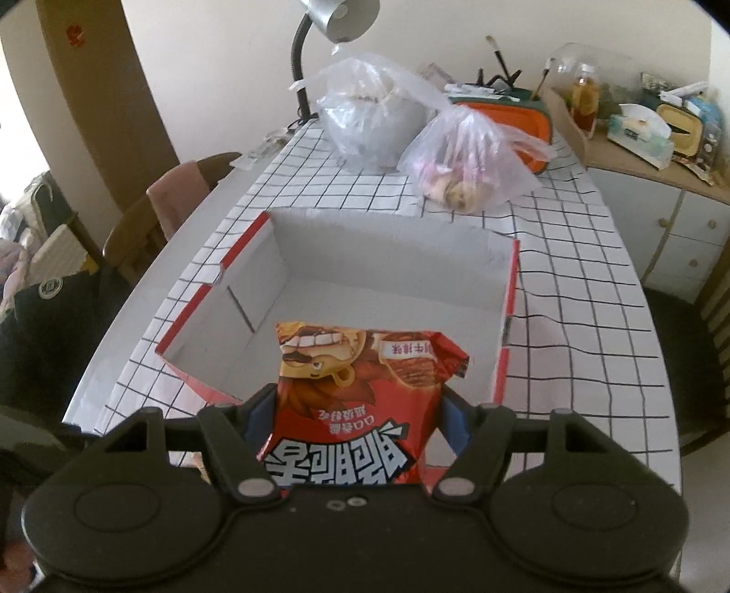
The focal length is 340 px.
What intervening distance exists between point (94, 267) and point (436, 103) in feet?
6.305

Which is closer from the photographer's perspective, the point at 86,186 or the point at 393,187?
the point at 393,187

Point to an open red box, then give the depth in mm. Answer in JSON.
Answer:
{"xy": [502, 365], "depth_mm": 207}

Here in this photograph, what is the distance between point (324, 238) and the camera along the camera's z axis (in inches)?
14.41

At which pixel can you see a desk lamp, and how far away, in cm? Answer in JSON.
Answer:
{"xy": [337, 27], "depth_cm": 47.0}

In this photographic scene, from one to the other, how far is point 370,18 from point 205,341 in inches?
25.99

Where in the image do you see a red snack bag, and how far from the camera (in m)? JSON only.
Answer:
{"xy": [356, 410], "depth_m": 0.115}

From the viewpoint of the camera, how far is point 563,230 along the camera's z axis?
42.4cm

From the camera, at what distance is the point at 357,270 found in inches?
15.16

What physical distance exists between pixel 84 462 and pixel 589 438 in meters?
0.119

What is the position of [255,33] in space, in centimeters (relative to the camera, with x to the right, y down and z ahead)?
(-28.7, -77.3, 68.3)

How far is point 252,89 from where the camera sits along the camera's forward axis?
0.829 metres

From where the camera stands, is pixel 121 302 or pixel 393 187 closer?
pixel 393 187

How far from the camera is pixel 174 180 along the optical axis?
699 mm

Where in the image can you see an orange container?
(510,122)

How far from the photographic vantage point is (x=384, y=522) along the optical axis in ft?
0.159

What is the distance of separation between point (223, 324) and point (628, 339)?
1.467 ft

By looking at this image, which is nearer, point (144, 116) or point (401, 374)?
point (401, 374)

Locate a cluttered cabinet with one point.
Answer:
(647, 173)

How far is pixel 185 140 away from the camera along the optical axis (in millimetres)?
999

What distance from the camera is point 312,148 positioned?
2.257 feet

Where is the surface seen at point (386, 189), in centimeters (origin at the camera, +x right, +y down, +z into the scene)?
(4.8, -20.2, 54.3)
